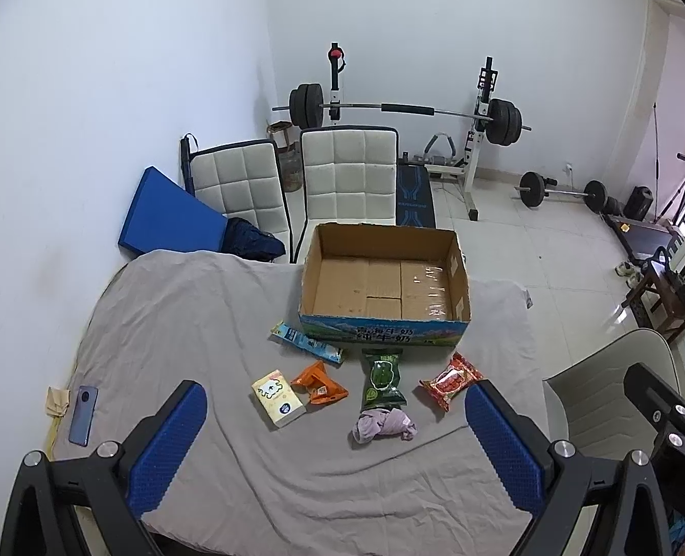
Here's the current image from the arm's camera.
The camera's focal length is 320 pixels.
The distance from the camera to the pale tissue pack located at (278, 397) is 54.8 cm.
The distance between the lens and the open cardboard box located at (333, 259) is 79.1 cm.
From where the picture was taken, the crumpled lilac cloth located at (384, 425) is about 52.0 cm away.
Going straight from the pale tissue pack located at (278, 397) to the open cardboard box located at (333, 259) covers 37.6 cm.
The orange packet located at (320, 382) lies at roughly 58.3 cm from the camera.
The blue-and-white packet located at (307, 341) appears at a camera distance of 63.2 cm.
